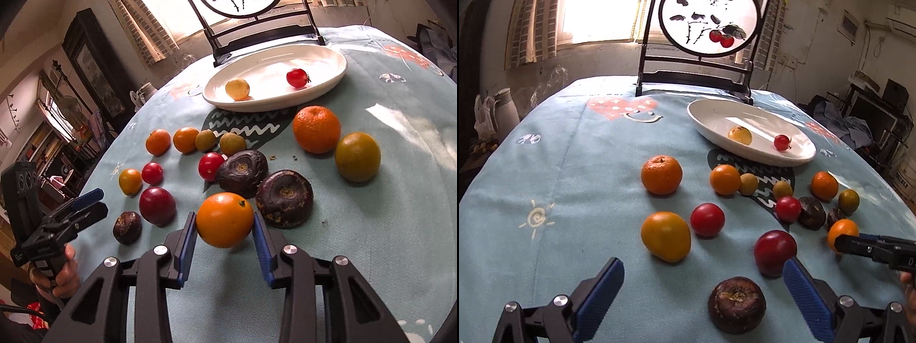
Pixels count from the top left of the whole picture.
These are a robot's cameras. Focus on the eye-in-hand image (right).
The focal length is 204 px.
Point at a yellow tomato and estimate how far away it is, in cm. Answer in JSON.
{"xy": [665, 236], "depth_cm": 14.4}
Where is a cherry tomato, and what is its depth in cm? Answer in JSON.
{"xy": [782, 142], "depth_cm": 33.8}
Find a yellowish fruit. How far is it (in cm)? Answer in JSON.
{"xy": [740, 135], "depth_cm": 29.4}
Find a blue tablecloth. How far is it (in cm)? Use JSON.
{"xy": [571, 189], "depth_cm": 18.9}
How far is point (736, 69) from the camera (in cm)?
55.4
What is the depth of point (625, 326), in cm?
11.2
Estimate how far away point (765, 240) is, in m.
0.160
